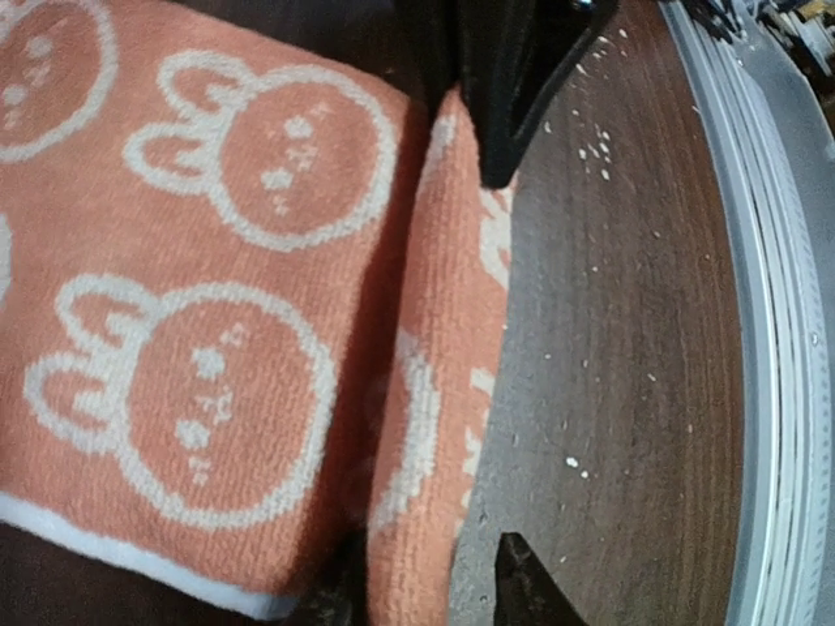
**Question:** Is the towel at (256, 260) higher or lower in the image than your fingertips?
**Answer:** The towel at (256, 260) is higher in the image.

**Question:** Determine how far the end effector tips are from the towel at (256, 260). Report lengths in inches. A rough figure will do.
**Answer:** 3 in in a straight line.

